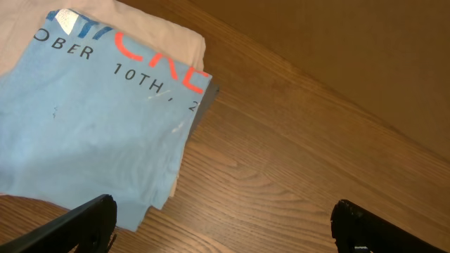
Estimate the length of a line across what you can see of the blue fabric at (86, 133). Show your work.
Actual size ≈ 19.9 cm
Edges: (63, 206), (115, 44)
Size in the image = √((115 - 63)² + (206 - 44)²) = 170 px
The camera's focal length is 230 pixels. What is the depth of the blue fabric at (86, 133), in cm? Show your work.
Distance from the camera = focal length × actual size / size in the image = 230 × 19.9 / 170 = 26.9 cm
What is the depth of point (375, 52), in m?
0.381
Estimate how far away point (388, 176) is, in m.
0.467
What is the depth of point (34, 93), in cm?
25.2
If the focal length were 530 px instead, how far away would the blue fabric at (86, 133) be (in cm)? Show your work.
Distance from the camera = focal length × actual size / size in the image = 530 × 19.9 / 170 = 62.0 cm
